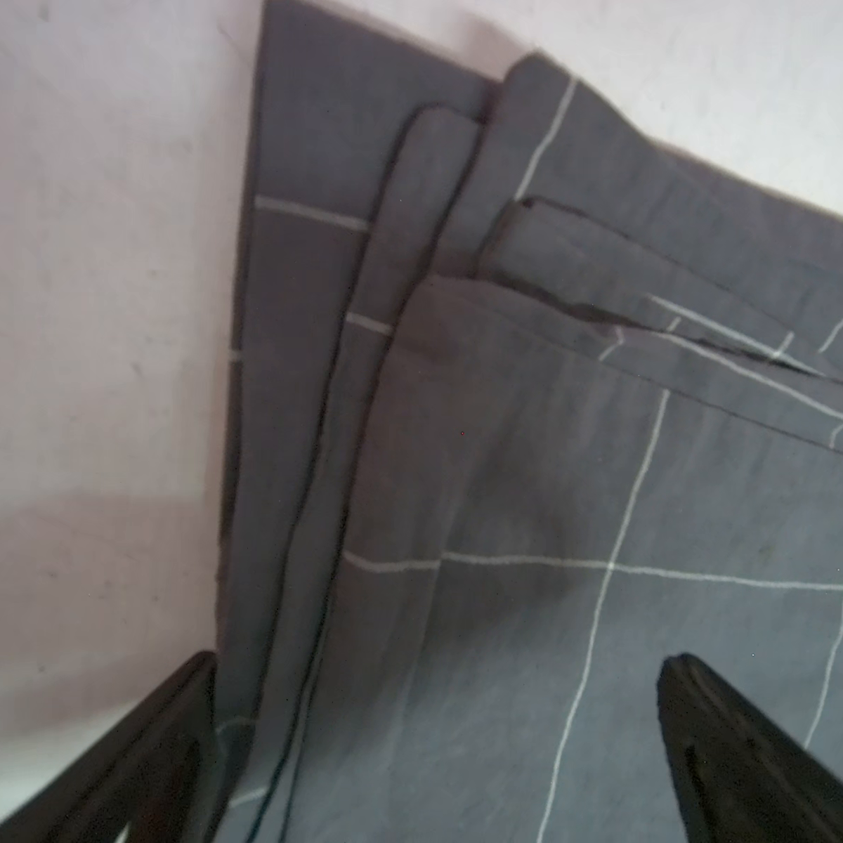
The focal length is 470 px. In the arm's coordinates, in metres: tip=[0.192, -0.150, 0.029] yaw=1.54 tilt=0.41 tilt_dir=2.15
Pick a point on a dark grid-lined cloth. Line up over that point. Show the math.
Dark grid-lined cloth: at (612, 431)
Going straight down, the gripper lands at: (425, 646)
Gap right in the image ~ 0.044 m
Gap up in the image ~ 0.043 m
Image right, in the arm's axes = (cos(yaw), sin(yaw)) = (cos(1.54), sin(1.54)) = (0.031, 1.000)
Image up, in the arm's axes = (-sin(yaw), cos(yaw)) = (-1.000, 0.031)
Move = gap right * image right + gap up * image up = 0.044 * (0.031, 1.000) + 0.043 * (-1.000, 0.031) = (-0.042, 0.045) m
Target = tip + move = (0.192, -0.150) + (-0.042, 0.045) = (0.150, -0.105) m
Distance to move = sqrt((-0.042)**2 + 0.045**2) = 0.062 m
Lined up to begin with (within 0.02 m)? 0.062 >= 0.02, so no
